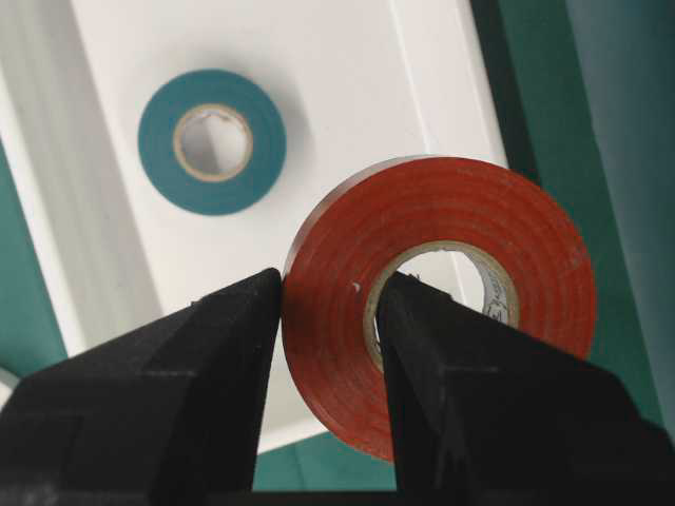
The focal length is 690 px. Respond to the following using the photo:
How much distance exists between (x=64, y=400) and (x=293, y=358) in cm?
7.1

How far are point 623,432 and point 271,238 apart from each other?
0.290 meters

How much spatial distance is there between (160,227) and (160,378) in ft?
0.883

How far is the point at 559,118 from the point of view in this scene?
38.5cm

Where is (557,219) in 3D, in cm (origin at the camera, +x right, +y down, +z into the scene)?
(4.8, -0.9, 14.7)

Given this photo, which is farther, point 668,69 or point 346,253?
point 668,69

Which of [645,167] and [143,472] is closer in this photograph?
[143,472]

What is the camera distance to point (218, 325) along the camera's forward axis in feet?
0.370

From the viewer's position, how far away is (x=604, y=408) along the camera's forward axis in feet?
0.261

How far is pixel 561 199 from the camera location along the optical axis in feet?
1.276

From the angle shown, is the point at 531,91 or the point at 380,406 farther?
the point at 531,91

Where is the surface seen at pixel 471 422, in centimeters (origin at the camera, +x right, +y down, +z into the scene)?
(1.6, 1.9, 8.0)

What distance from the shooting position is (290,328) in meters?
0.146

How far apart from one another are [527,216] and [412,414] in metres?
0.052

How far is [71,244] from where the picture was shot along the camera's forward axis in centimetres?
31.2

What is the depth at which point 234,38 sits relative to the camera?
1.143 feet

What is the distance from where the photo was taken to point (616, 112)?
392mm

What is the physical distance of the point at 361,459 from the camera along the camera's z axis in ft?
1.234

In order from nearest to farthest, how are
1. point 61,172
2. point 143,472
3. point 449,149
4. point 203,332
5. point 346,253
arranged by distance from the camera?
point 143,472
point 203,332
point 346,253
point 61,172
point 449,149

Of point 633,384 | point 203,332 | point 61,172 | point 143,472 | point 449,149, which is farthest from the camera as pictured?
point 633,384

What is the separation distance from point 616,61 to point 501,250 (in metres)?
0.295

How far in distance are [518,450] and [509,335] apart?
28mm

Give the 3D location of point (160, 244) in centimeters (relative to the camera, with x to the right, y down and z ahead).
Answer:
(-8.8, -1.0, 34.8)
